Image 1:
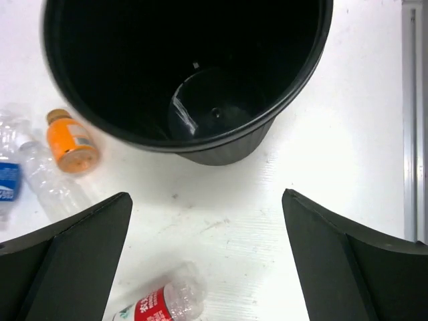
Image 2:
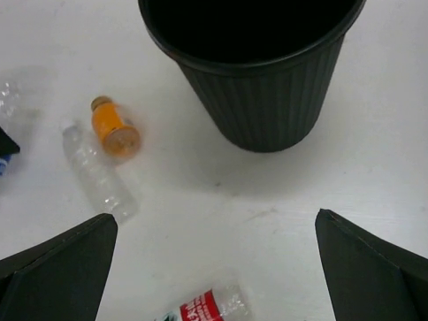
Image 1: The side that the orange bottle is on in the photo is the left.
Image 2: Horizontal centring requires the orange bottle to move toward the right.
